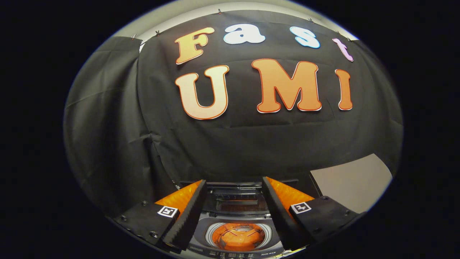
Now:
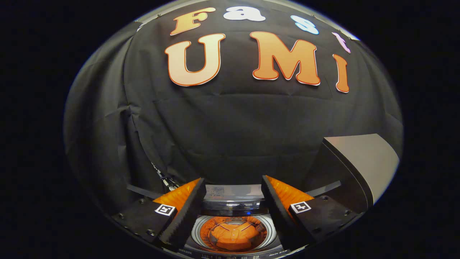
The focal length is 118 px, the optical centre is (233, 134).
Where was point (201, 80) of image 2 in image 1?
[212, 115]
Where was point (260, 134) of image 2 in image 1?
[267, 158]
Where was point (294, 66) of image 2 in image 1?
[295, 95]
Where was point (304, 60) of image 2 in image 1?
[306, 86]
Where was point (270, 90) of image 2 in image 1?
[274, 121]
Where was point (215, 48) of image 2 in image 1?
[221, 83]
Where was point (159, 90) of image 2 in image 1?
[176, 120]
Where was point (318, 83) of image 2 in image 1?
[320, 108]
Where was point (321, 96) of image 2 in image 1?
[323, 119]
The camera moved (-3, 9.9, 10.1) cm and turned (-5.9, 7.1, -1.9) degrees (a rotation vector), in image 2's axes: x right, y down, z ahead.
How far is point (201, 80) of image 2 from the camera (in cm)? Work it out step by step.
Same point in image 1: (212, 115)
Lens distortion: too large to triangulate
Depth ≈ 48.2 cm
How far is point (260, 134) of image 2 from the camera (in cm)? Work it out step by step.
Same point in image 1: (267, 158)
Lens distortion: too large to triangulate
Depth ≈ 60.0 cm
